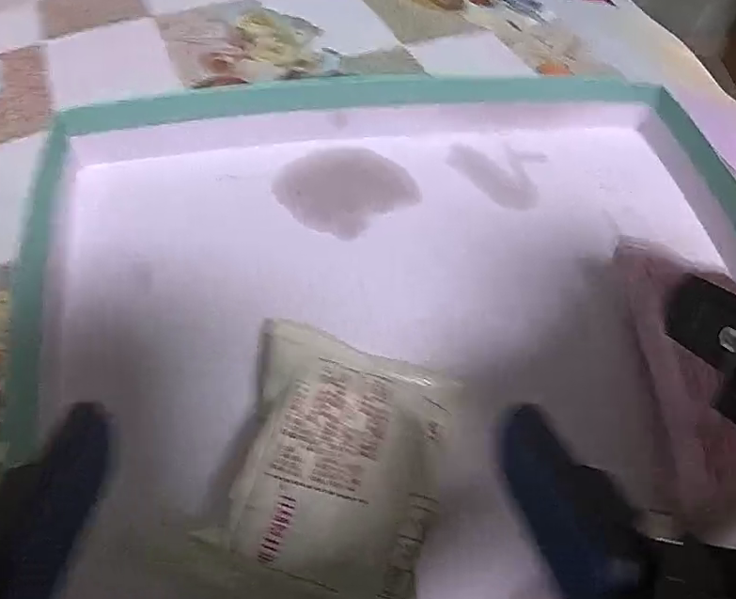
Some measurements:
Measured from the camera, point x=496, y=102 is 0.249 metres away.
By my estimate, point x=258, y=303 is 0.196 metres from the camera.
Point x=501, y=336 sits 0.203 metres from the camera.
The depth at point x=259, y=229 is 0.212 metres.
The distance from the camera to point x=329, y=271 is 0.207 metres.
The distance from the camera to point x=265, y=373 comes out to 0.182 metres.
